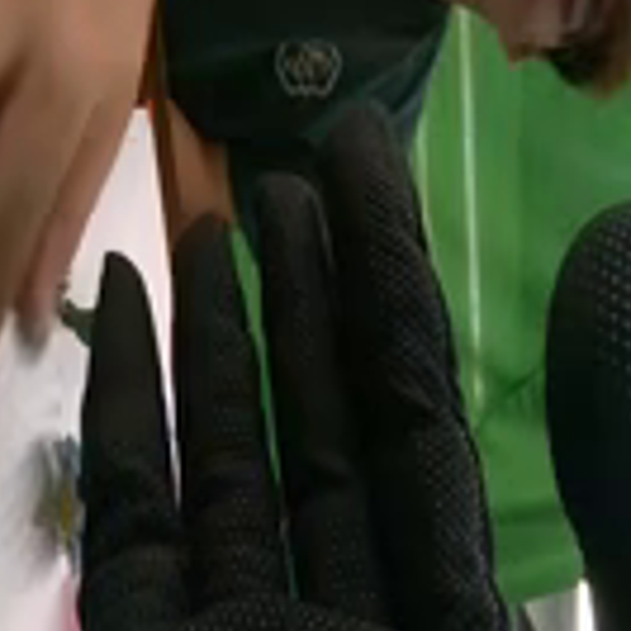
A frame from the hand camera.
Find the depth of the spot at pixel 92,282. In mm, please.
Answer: 305
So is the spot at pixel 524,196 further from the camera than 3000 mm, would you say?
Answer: No.
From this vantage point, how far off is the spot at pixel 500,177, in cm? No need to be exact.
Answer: 145
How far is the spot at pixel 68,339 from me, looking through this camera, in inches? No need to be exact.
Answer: 11
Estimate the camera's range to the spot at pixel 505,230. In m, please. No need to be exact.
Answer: 1.46
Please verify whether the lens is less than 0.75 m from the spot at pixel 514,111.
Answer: No.
